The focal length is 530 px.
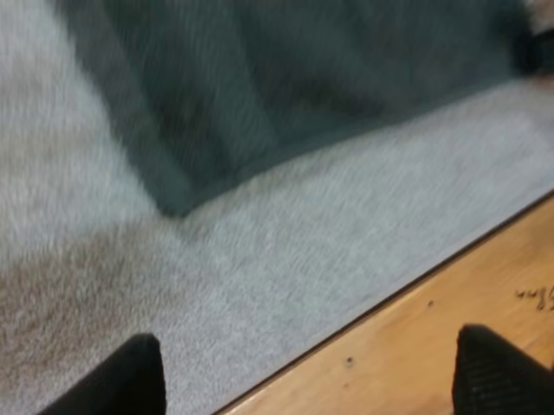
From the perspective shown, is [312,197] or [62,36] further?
[312,197]

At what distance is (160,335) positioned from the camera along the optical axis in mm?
250

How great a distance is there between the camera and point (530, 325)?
387mm

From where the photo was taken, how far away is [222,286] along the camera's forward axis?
265 millimetres

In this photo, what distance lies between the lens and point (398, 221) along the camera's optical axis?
32.0cm

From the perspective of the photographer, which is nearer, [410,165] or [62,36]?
[62,36]

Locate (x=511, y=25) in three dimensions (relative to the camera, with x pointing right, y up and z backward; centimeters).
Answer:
(15.0, 12.9, -35.8)

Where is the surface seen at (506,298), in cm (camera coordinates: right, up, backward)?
(15.2, -5.7, -37.1)

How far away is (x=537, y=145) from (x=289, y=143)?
0.672 ft

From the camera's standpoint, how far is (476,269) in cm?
35.4

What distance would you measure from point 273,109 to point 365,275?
0.111m

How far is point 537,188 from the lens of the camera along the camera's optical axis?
38.2cm

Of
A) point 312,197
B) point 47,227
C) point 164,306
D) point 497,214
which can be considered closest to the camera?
point 47,227

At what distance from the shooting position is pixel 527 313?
0.384m

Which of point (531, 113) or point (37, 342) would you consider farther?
point (531, 113)

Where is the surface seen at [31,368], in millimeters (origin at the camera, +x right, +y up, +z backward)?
(-108, -64, -222)

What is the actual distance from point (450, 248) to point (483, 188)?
0.160ft

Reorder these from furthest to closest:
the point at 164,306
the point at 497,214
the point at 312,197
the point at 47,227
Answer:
the point at 497,214
the point at 312,197
the point at 164,306
the point at 47,227

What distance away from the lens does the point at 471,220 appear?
0.351 meters

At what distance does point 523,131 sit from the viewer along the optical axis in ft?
1.219

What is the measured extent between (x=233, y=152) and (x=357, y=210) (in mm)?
84

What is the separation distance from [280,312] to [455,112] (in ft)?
0.562

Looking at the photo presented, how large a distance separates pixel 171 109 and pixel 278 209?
2.93 inches
